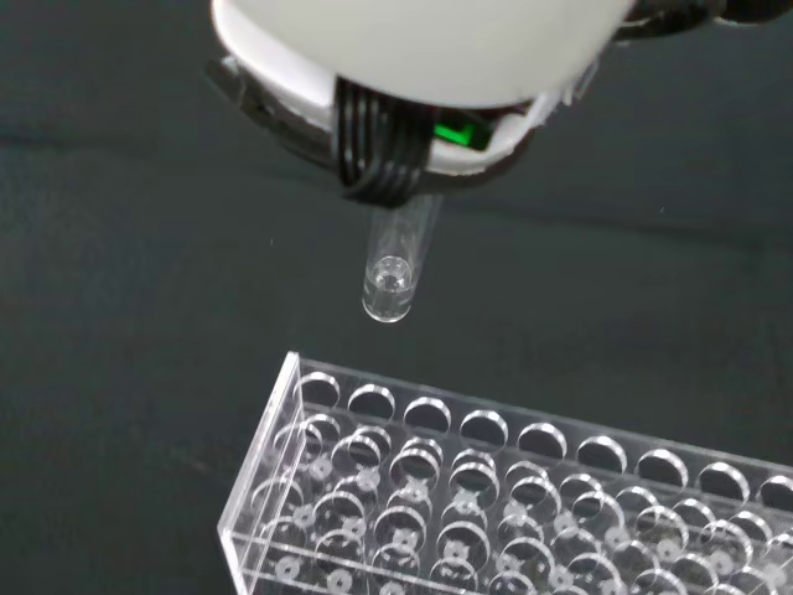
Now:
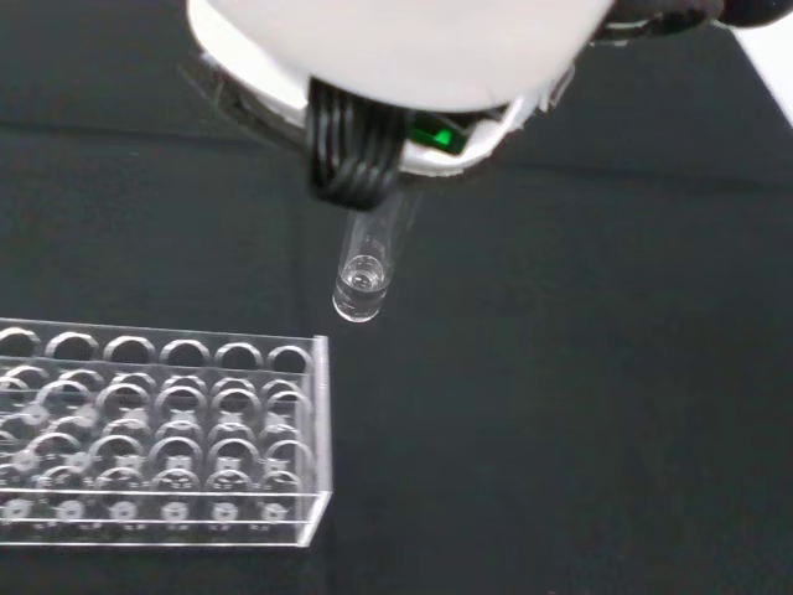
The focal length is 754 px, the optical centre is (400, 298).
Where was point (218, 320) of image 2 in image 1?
[698, 432]
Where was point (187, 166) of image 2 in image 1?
[648, 256]
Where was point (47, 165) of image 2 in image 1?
[513, 246]
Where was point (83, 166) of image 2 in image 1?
[546, 250]
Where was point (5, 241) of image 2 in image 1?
[479, 319]
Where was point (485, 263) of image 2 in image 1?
out of view
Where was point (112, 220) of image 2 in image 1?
[577, 307]
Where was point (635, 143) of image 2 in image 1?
out of view
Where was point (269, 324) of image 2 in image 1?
[756, 445]
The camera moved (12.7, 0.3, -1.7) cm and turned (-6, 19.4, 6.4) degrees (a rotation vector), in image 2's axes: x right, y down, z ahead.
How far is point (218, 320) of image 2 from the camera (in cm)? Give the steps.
Same point in image 1: (698, 432)
Lens distortion: small
Without the rotation = (698, 432) rotated by (6, -19.4, -6.4) degrees = (435, 327)
Parallax in x = 435 − 218 = 217 px
Pixels from centre = 435 − 400 = 35 px
Depth = (focal length × move right − pixels from centre × move ahead) ÷ parallax = (754 × 12.7 − 35 × (-1.7)) ÷ 217 = (9575.8 − (-59.5)) ÷ 217 = 9635.3 ÷ 217 = 44.4 cm
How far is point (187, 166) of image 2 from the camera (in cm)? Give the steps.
Same point in image 1: (648, 256)
Lens distortion: small
Without the rotation = (648, 256) rotated by (6, -19.4, -6.4) degrees = (376, 167)
Parallax in x = 376 − 187 = 189 px
Pixels from centre = 376 − 400 = -24 px
Depth = (focal length × move right − pixels from centre × move ahead) ÷ parallax = (754 × 12.7 − (-24) × (-1.7)) ÷ 189 = (9575.8 − 40.8) ÷ 189 = 9535 ÷ 189 = 50.4 cm
